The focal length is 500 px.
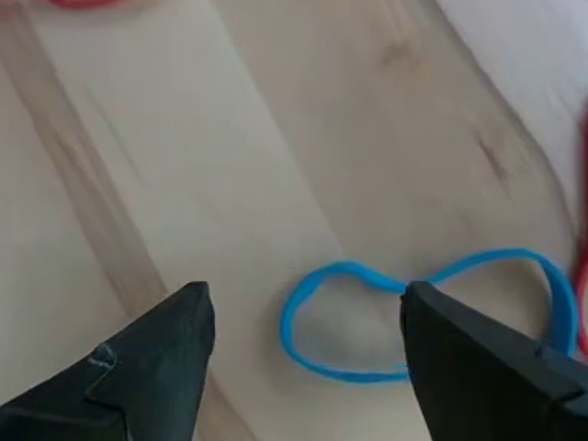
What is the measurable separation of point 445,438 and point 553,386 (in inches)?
1.11

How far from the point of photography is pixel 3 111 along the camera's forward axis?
0.125 m

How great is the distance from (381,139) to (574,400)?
8.1 centimetres

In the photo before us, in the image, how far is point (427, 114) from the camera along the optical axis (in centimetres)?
13.1

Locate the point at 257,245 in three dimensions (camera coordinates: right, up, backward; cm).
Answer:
(-1.0, -0.6, -12.7)

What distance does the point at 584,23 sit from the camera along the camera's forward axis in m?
0.134

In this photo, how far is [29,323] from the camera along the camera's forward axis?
123mm

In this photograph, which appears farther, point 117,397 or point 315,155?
point 315,155

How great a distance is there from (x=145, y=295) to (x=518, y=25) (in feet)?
0.392

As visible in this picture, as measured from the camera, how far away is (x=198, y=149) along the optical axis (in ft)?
0.418

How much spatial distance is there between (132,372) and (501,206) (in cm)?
10.2

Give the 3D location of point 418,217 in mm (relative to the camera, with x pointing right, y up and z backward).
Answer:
(32, 1, -129)

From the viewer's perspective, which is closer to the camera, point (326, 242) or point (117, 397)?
point (117, 397)

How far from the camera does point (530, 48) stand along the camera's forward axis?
0.436 feet

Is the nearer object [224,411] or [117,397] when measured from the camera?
[117,397]

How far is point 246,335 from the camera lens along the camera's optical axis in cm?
12.6

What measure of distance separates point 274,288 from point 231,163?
34 mm

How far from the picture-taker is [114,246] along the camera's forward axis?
0.410ft

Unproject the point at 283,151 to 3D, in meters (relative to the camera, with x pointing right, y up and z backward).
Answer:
(-0.003, 0.018, -0.128)

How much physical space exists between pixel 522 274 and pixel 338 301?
0.156 ft

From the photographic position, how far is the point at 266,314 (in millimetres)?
126
